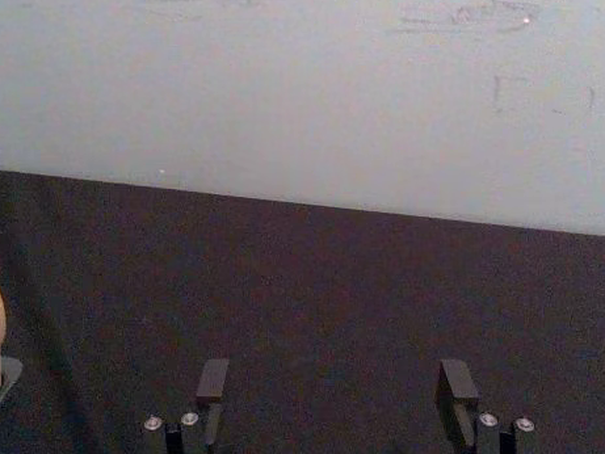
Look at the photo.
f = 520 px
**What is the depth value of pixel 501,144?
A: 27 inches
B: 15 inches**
B

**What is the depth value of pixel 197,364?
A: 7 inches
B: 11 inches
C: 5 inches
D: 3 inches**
B

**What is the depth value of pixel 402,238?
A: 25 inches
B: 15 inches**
B

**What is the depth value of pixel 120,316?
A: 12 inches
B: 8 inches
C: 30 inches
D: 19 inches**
A

